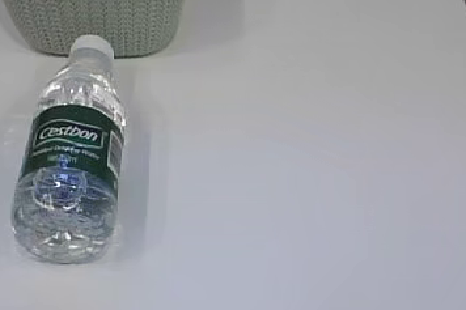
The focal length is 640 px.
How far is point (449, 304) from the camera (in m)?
0.384
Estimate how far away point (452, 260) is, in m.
0.404
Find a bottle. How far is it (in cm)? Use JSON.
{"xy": [72, 160], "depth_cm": 37.1}
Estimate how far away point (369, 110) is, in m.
0.489
